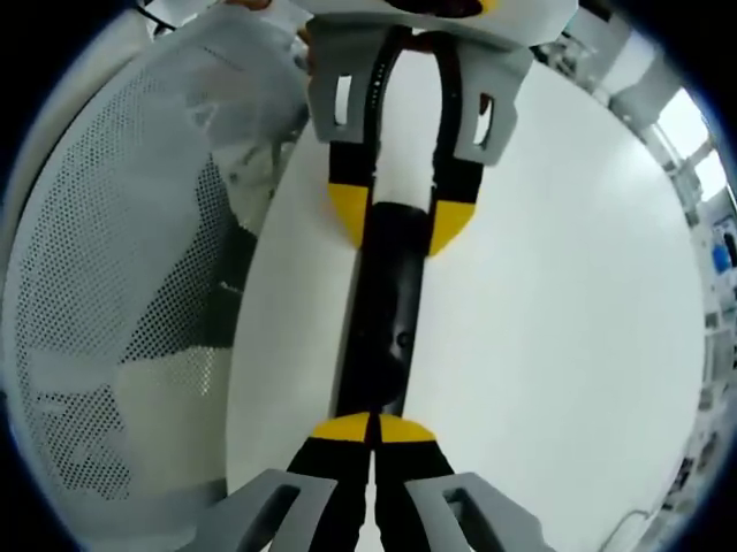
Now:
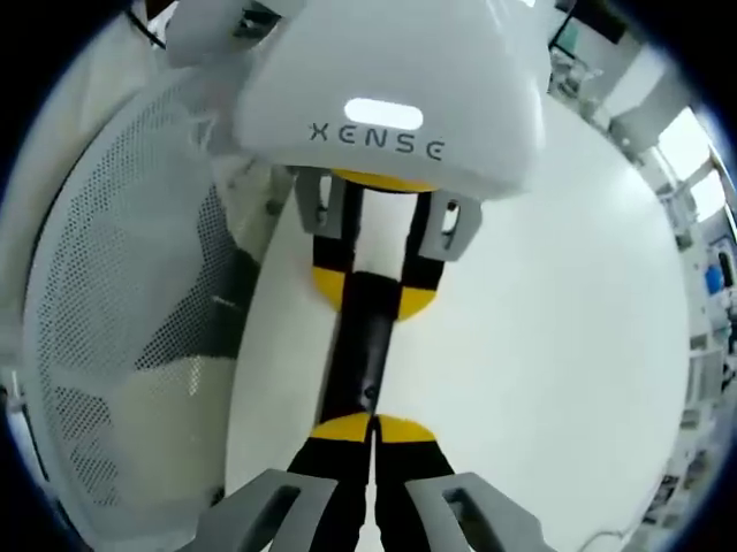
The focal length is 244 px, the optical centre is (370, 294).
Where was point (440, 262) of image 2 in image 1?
[478, 166]
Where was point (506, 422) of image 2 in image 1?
[557, 378]
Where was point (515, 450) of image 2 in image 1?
[566, 412]
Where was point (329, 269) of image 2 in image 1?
[350, 184]
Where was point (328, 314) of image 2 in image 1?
[347, 252]
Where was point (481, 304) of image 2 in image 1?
[517, 240]
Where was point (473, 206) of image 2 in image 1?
[507, 100]
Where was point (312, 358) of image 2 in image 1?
[329, 304]
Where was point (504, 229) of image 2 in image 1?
[527, 170]
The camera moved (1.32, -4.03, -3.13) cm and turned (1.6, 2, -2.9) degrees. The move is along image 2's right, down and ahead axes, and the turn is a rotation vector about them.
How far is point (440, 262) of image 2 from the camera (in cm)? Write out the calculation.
Match in image 1: (478, 166)
Lens distortion: too large to triangulate
Depth by eye ≈ 13.3 cm
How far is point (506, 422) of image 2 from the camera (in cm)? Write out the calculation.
Match in image 1: (557, 378)
Lens distortion: too large to triangulate
Depth by eye ≈ 17.5 cm
